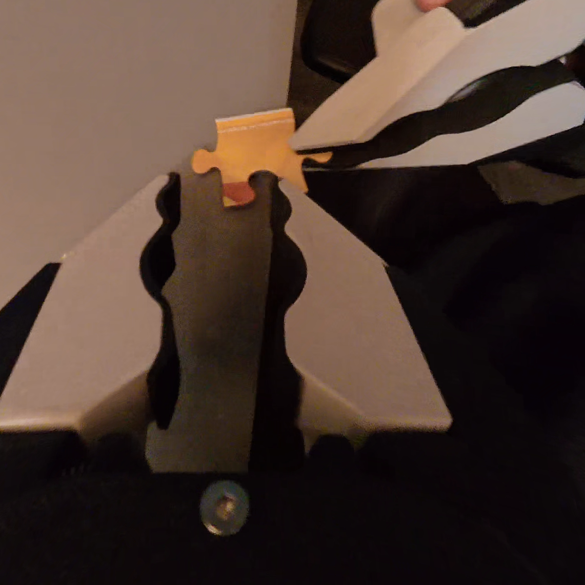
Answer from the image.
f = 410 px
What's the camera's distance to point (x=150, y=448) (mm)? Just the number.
143

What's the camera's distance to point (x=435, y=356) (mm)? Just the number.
82

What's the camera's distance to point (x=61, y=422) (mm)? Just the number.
63

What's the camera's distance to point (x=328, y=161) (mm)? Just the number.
157

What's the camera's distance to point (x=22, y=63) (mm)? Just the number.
134

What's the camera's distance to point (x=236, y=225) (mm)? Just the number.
160

